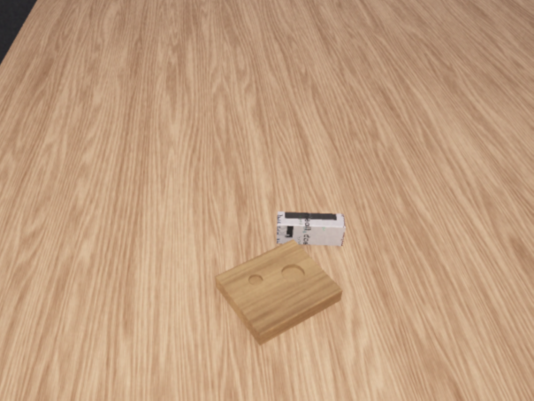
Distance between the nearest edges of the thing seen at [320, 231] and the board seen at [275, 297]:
5mm
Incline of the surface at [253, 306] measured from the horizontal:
0 degrees
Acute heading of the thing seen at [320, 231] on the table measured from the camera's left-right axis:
2 degrees
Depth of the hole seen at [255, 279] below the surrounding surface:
3mm
